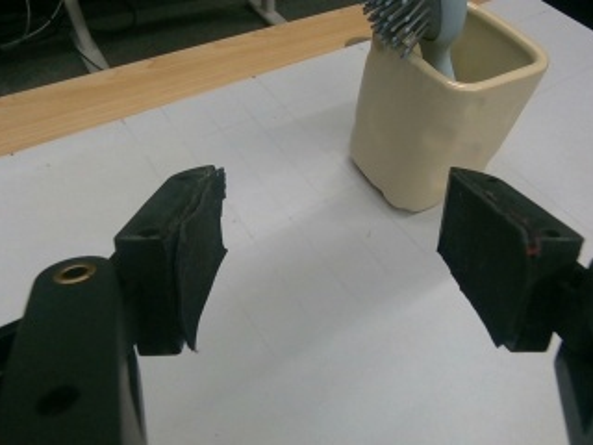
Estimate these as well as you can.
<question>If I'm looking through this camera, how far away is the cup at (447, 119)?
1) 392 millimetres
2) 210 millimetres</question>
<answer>2</answer>
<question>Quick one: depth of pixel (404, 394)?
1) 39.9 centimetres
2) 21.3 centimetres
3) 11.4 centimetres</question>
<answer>2</answer>
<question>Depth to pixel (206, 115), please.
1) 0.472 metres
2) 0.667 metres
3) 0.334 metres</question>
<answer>3</answer>
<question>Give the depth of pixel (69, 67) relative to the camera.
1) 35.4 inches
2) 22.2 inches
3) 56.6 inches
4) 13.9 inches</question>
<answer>3</answer>
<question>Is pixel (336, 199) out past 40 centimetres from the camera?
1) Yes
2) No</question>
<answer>2</answer>
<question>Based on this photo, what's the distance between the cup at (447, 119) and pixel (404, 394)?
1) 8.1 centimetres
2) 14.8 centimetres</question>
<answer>2</answer>
